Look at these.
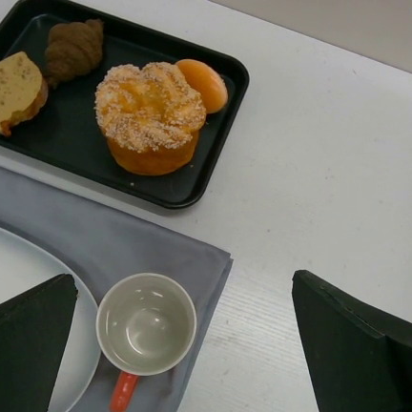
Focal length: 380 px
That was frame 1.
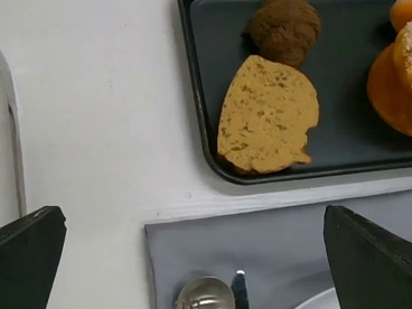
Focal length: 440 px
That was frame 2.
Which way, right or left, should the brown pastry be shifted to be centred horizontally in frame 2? left
